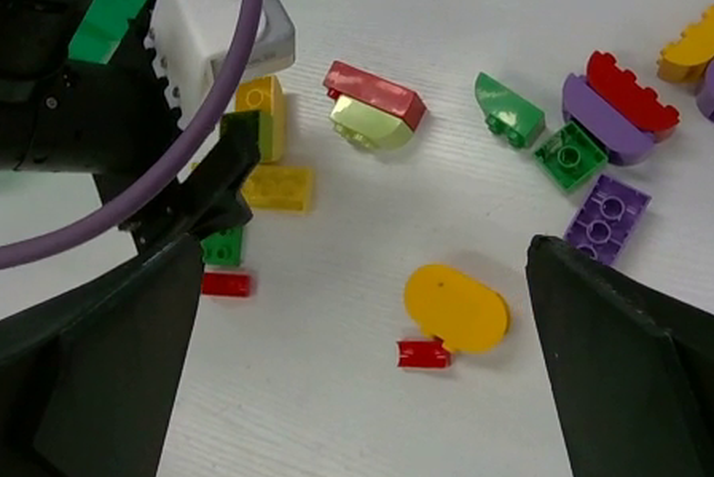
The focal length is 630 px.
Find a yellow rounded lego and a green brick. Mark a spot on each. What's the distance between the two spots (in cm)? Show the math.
Yellow rounded lego: pixel (453, 307), depth ≈ 36.3 cm
Green brick: pixel (569, 155), depth ≈ 38.4 cm
Difference across the image ≈ 11.5 cm
Depth difference = 38.4 - 36.3 = 2.1 cm
Distance = √(difference across the image² + depth difference²) = √(11.5² + 2.1²) = 11.7 cm
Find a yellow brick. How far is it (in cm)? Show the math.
Location: (276, 187)
Edge pixels: (276, 209), (280, 166)
Apparent size = √((280 - 276)² + (209 - 166)²) = 43 px
Actual size ≈ 3.0 cm
Depth = focal length · actual size / apparent size = 630 · 3.0 / 43 = 44.0 cm
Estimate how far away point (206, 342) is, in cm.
44.0
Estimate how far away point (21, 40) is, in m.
0.23
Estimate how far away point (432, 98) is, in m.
0.43
